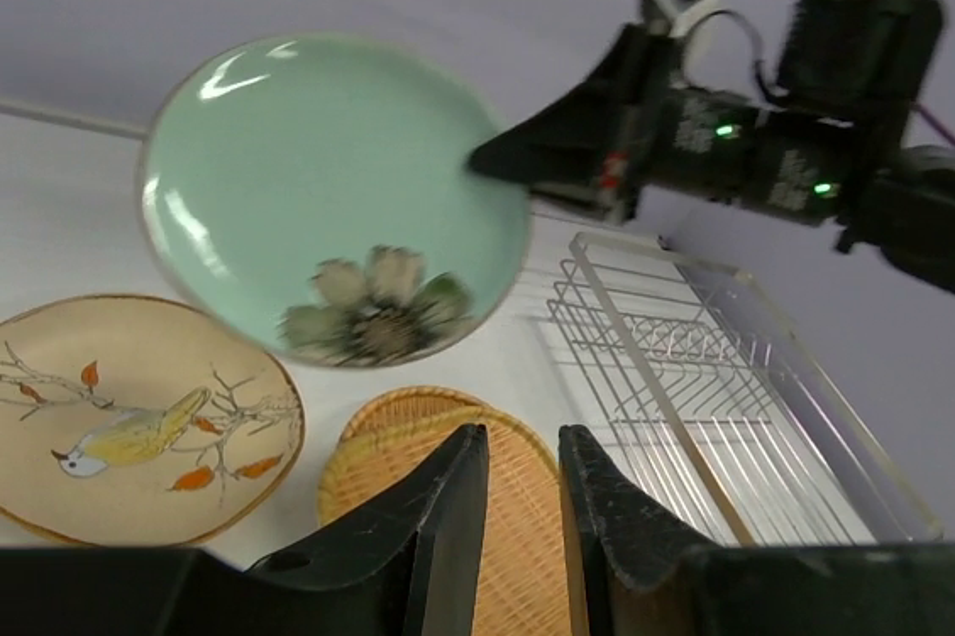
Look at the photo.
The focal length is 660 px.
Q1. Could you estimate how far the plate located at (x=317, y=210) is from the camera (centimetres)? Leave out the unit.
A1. 34.1

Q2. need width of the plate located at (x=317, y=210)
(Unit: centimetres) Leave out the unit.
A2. 18.8

